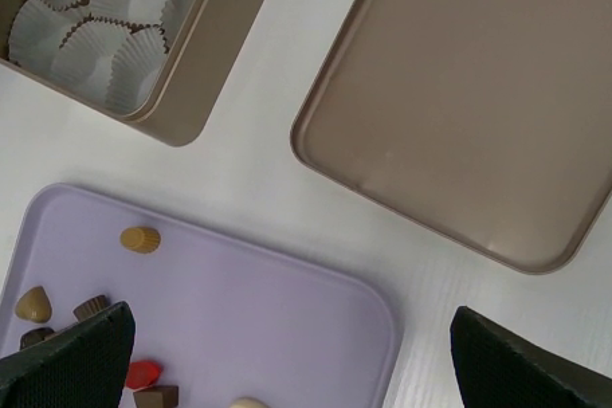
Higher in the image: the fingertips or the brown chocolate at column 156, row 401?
the fingertips
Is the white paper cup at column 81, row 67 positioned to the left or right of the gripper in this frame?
left
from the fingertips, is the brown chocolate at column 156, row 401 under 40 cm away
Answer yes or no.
yes
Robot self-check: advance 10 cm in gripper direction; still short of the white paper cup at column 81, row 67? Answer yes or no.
yes
